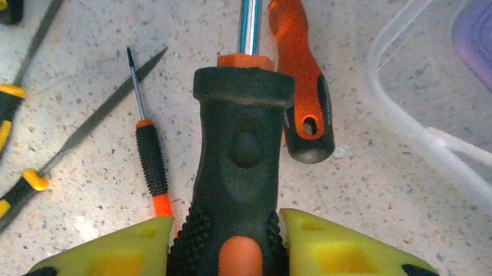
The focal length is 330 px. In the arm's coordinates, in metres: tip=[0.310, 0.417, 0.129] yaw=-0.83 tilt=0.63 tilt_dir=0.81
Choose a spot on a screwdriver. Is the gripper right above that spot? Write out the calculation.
Screwdriver: at (240, 138)
Spot straight below the gripper: (225, 230)
Gap right in the picture ≈ 0.005 m
Gap up in the picture ≈ 0.024 m
Picture right, in the arm's axes = (cos(yaw), sin(yaw)) = (cos(-0.83), sin(-0.83)) = (0.675, -0.738)
Picture up, in the arm's axes = (-sin(yaw), cos(yaw)) = (0.738, 0.675)
Move = gap right × picture right + gap up × picture up = 0.005 × (0.675, -0.738) + 0.024 × (0.738, 0.675) = (0.021, 0.013) m
Goal = tip + move = (0.310, 0.417) + (0.021, 0.013) = (0.331, 0.430) m
Length of the move = √(0.021² + 0.013²) = 0.025 m
Lined up (within 0.02 m)? 0.025 ≥ 0.02, so no
